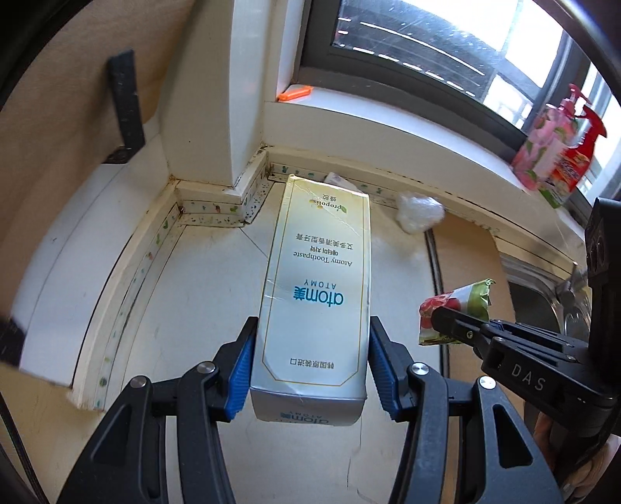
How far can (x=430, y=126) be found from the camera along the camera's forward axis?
309mm

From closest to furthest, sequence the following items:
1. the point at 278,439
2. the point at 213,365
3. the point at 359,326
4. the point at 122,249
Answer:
the point at 213,365 < the point at 359,326 < the point at 278,439 < the point at 122,249

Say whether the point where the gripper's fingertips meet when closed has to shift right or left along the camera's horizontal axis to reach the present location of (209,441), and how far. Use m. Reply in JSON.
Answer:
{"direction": "left", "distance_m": 0.026}

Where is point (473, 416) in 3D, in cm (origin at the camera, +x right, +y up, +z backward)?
(5.5, -5.2, -5.3)

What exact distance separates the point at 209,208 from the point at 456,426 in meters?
0.380

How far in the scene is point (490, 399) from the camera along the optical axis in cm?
5.2

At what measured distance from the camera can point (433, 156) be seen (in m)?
0.287

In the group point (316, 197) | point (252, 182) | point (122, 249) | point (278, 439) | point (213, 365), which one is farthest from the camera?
point (252, 182)

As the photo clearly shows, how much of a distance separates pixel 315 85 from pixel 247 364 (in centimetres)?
41.0

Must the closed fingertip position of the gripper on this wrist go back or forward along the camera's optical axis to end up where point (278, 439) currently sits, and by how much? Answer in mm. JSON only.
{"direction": "forward", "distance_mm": 34}

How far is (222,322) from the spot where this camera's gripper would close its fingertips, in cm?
12.0

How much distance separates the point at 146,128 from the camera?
0.558 feet

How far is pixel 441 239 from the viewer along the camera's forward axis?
1.013ft

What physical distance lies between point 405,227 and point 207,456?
0.328m

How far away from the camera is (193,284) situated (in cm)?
23.0

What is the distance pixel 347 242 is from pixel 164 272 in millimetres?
212

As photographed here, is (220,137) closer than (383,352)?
No

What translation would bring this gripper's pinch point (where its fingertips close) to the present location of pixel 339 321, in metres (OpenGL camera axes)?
(0.014, 0.009, 0.027)

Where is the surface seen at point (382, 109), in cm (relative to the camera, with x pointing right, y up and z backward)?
(11.4, 23.8, -30.3)

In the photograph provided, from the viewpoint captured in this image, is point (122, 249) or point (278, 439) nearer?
point (278, 439)

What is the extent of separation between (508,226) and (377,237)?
302 mm

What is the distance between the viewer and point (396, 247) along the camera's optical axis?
30.0cm

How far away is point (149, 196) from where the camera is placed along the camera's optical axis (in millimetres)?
219

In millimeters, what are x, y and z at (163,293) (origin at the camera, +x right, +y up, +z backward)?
(-153, -33, -218)

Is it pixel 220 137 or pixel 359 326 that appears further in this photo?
pixel 220 137

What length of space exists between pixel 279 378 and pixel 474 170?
38.5 cm

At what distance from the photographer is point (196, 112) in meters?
0.179
